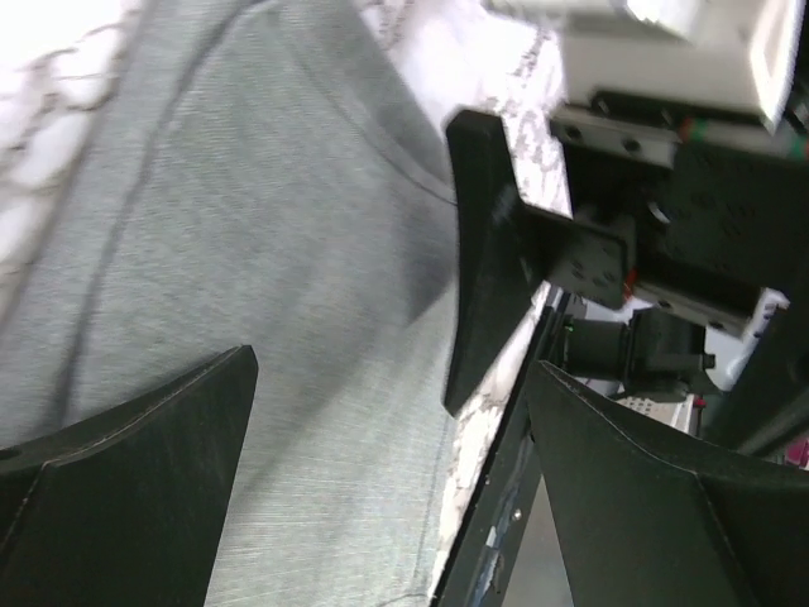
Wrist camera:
required lateral move for the cloth @ (x=259, y=199) ... Left
the cloth @ (x=259, y=199) distance along gripper axis ... 6 centimetres
